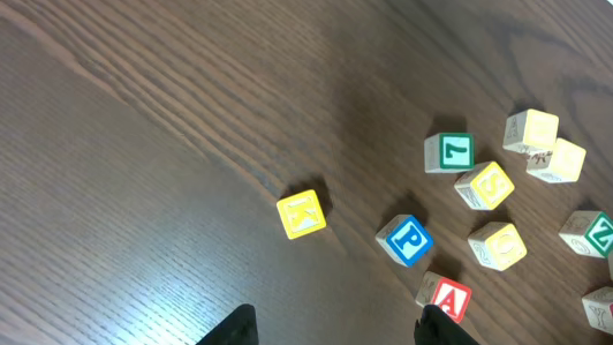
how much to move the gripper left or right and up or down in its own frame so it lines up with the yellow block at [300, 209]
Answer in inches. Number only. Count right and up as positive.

[-1.0, -2.4]

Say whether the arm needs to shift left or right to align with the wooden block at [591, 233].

right

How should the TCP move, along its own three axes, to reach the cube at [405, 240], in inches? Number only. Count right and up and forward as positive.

[+2.2, -3.5, +7.0]

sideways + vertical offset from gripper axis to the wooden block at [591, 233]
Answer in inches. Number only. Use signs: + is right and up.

[+8.8, -3.9]

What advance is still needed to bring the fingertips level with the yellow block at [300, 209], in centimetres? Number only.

17.6

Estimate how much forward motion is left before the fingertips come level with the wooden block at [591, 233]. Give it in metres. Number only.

0.203

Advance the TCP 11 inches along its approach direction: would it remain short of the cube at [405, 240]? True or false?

false

